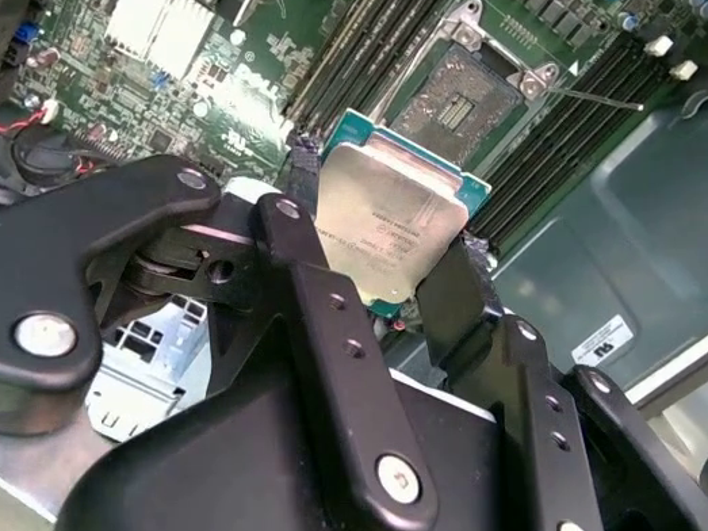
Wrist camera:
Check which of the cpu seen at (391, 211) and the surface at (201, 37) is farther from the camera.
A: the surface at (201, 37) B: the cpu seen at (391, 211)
A
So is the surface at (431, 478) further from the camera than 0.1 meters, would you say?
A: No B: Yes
A
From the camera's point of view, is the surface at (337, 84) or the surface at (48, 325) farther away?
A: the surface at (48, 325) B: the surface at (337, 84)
B
